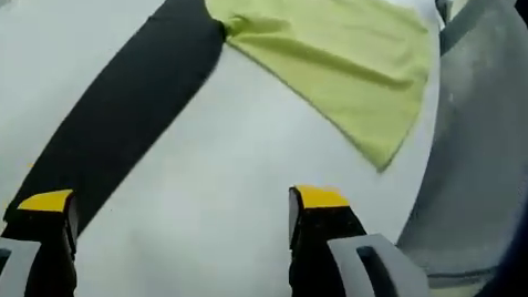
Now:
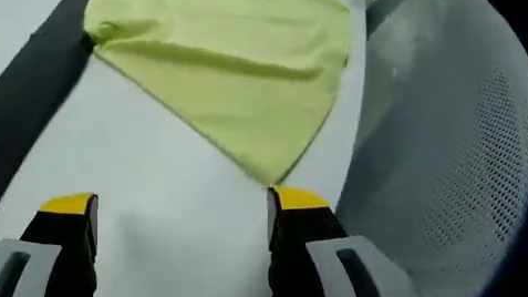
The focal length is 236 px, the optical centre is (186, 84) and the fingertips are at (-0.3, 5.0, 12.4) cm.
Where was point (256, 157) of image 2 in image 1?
[370, 147]
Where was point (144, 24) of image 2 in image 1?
[274, 23]
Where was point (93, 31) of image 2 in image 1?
[228, 22]
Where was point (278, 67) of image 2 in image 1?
[383, 75]
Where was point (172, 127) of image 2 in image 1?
[306, 118]
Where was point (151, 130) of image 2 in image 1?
[284, 119]
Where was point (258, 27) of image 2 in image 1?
[363, 38]
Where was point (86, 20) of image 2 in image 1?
[211, 11]
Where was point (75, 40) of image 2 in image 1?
[206, 28]
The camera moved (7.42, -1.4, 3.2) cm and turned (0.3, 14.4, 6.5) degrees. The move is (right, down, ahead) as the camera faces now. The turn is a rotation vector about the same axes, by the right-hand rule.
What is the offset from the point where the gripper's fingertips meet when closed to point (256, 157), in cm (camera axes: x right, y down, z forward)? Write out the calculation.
In image 1: (370, 147)
Lens distortion: too large to triangulate
Estimated depth: about 15.6 cm
Right of the camera: about 5.0 cm
Down from the camera: about 5.1 cm
Offset = (right, down, depth) - fingertips = (5.0, 5.1, 15.6) - (-0.3, 5.0, 12.4) = (5.3, 0.1, 3.2) cm
Between the fingers? no
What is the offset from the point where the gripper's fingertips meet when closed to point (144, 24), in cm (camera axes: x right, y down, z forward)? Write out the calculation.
In image 1: (274, 23)
Lens distortion: too large to triangulate
Estimated depth: about 24.5 cm
Right of the camera: about -4.5 cm
Down from the camera: about -6.4 cm
Offset = (right, down, depth) - fingertips = (-4.5, -6.4, 24.5) - (-0.3, 5.0, 12.4) = (-4.2, -11.4, 12.1) cm
Between the fingers? no
